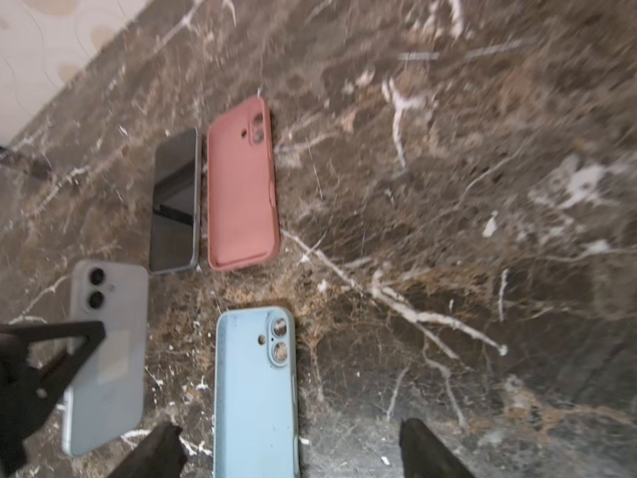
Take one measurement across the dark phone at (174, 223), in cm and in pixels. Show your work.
Actual size ≈ 14.7 cm
Edges: (173, 271), (178, 134)
Apparent size = √((178 − 173)² + (271 − 134)²) = 137 px
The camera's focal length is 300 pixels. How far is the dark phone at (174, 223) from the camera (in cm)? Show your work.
Distance from the camera = focal length × actual size ÷ apparent size = 300 × 14.7 ÷ 137 = 32.2 cm
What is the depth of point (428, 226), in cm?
19.8
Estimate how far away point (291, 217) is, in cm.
25.4
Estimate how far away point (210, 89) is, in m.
0.340
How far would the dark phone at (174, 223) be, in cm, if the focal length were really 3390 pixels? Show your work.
Distance from the camera = focal length × actual size ÷ apparent size = 3390 × 14.7 ÷ 137 = 363.7 cm
